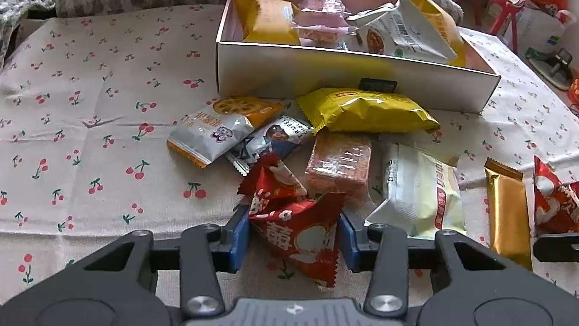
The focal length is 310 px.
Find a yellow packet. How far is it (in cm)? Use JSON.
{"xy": [341, 109], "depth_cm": 18.8}
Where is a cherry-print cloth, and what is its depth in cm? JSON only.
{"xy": [66, 160], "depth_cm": 17.9}
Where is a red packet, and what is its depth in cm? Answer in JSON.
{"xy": [552, 210], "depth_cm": 15.3}
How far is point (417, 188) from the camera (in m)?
0.17
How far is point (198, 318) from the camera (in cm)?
5.7
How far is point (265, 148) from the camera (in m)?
0.19
